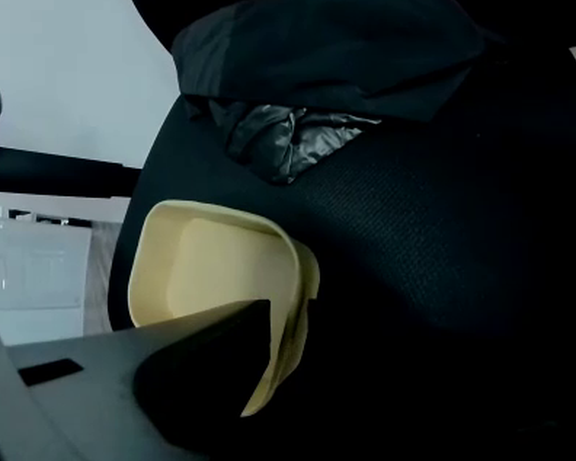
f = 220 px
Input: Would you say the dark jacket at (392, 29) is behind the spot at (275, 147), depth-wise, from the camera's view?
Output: No
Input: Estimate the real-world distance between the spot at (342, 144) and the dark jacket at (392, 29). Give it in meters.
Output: 0.095 meters
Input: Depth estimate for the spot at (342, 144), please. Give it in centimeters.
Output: 16.9 centimeters
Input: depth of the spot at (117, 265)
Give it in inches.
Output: 11.6 inches
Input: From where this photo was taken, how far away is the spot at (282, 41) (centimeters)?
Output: 14.1 centimeters
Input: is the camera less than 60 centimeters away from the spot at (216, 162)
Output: Yes
